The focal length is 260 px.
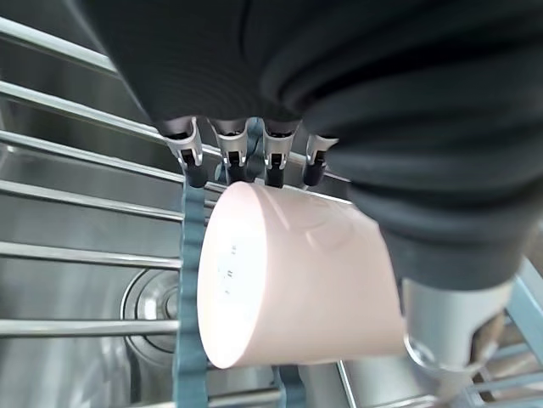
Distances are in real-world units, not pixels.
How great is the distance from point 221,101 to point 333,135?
36mm

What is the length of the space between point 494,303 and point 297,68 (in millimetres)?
71

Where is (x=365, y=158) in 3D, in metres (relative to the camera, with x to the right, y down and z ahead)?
(0.020, -0.014, 0.060)

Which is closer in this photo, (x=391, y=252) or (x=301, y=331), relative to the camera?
(x=391, y=252)

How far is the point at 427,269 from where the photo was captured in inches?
2.51

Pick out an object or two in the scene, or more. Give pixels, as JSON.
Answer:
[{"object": "cup", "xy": [288, 281]}]

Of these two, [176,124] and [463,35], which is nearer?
[463,35]

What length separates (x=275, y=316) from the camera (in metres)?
0.096

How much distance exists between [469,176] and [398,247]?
0.025 meters

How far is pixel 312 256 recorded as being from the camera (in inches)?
3.97

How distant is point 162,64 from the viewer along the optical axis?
6.2 cm

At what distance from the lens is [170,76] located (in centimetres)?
6.7

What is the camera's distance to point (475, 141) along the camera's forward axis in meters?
0.046

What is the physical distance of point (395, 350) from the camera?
115 millimetres

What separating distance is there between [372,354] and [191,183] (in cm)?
13.3

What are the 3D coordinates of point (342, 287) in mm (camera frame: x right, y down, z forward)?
(26, 26, 102)

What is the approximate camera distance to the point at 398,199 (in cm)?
6.0

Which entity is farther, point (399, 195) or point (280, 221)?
point (280, 221)
